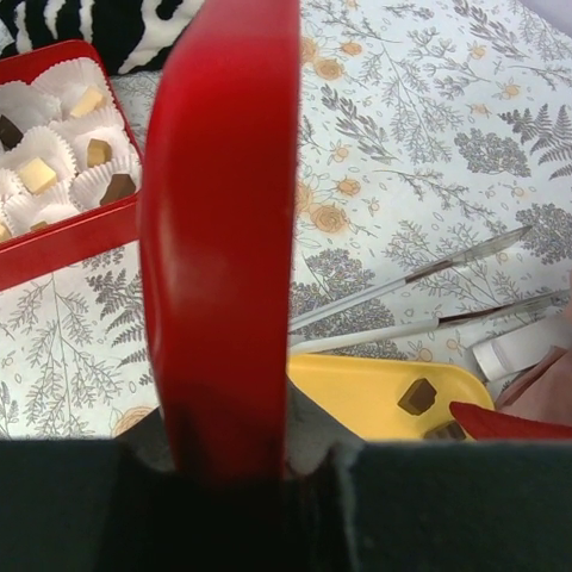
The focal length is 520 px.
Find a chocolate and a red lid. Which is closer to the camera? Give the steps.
Chocolate: pixel (416, 402), depth ≈ 38.0 cm
Red lid: pixel (216, 199), depth ≈ 5.6 cm
Comparison: 5.6 < 38.0
Closer: red lid
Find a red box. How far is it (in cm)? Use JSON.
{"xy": [37, 253], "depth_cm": 40.1}
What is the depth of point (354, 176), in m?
0.473
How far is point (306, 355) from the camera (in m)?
0.399
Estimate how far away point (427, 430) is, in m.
0.380
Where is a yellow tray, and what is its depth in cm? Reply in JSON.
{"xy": [356, 386], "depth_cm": 39.5}
